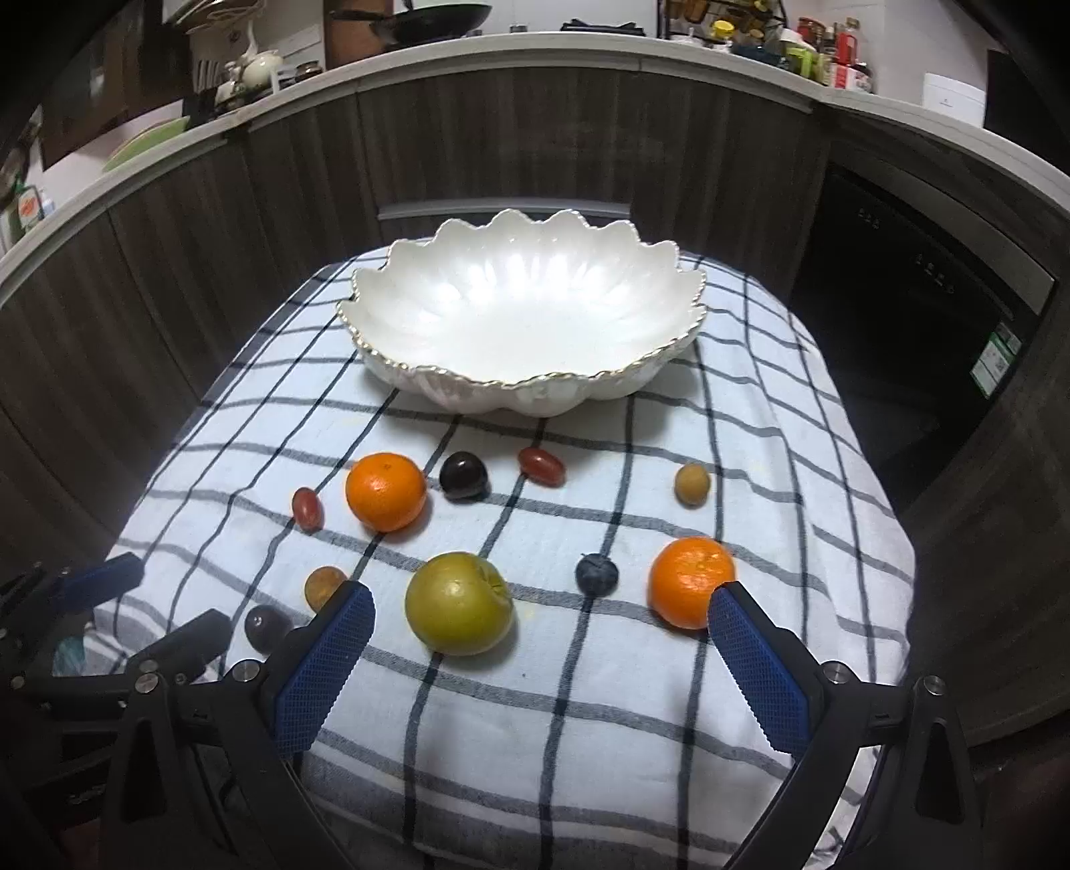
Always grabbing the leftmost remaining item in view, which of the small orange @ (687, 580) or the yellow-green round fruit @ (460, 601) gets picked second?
the small orange
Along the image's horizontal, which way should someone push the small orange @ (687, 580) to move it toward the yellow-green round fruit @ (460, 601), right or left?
left
